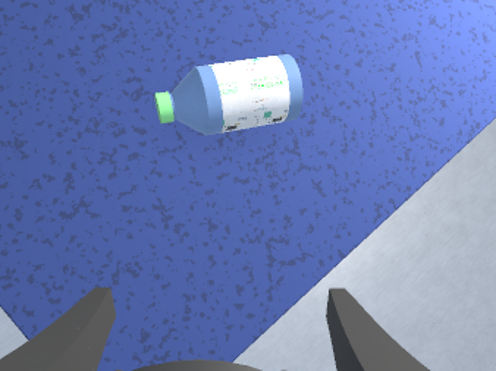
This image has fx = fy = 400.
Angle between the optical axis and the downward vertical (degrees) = 19
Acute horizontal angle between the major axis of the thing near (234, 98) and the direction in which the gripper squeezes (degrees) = 15
